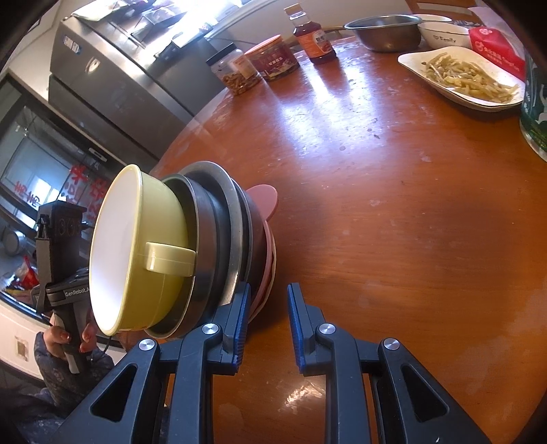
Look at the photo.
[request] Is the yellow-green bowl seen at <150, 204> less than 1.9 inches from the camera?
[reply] No.
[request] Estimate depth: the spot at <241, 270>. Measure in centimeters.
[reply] Roughly 11.4 centimeters.
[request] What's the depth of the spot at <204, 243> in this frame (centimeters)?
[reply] Roughly 10.8 centimeters.
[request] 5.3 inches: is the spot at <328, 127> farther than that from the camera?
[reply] Yes.
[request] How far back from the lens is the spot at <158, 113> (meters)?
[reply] Roughly 0.809 meters.
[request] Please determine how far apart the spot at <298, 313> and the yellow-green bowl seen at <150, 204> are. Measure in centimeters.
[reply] Roughly 9.3 centimeters.
